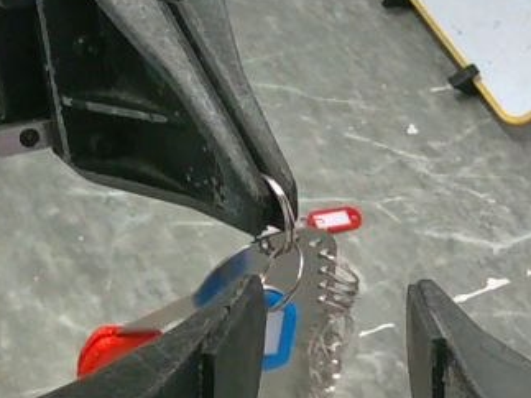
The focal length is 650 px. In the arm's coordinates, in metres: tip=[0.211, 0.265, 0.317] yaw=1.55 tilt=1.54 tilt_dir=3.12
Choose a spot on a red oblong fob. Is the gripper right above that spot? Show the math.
Red oblong fob: pixel (339, 216)
Spot straight below the gripper: (315, 382)
Offset right in the image ≈ 0.039 m
Offset up in the image ≈ 0.255 m
Image right, in the arm's axes = (cos(yaw), sin(yaw)) = (cos(1.55), sin(1.55)) = (0.021, 1.000)
Image up, in the arm's axes = (-sin(yaw), cos(yaw)) = (-1.000, 0.021)
Move = offset right × image right + offset up × image up = 0.039 × (0.021, 1.000) + 0.255 × (-1.000, 0.021) = (-0.254, 0.044) m
New position = tip + move = (0.211, 0.265) + (-0.254, 0.044) = (-0.043, 0.309) m
Distance to move = √((-0.254)² + 0.044²) = 0.258 m
Lined up (within 0.02 m)? 0.258 ≥ 0.02, so no
